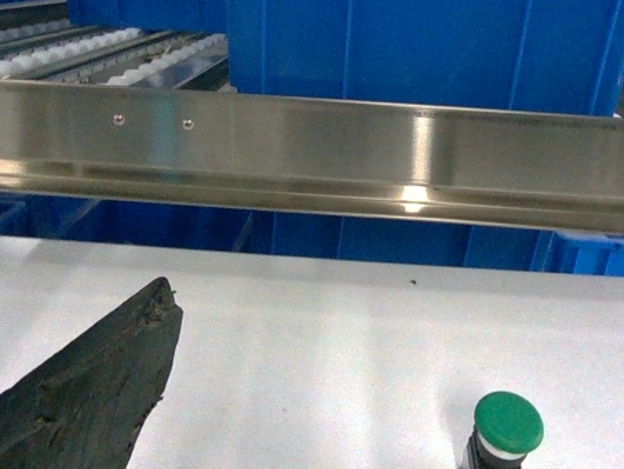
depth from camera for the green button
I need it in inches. It's roughly 12.2 inches from the lens.
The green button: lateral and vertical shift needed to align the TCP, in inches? Adjust 3.0 inches right and 7.9 inches down.
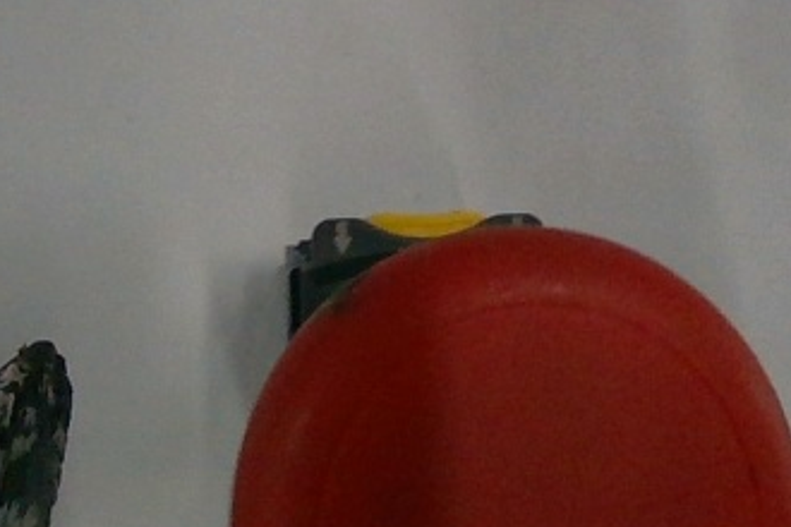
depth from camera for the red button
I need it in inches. It's roughly 2.6 inches from the lens.
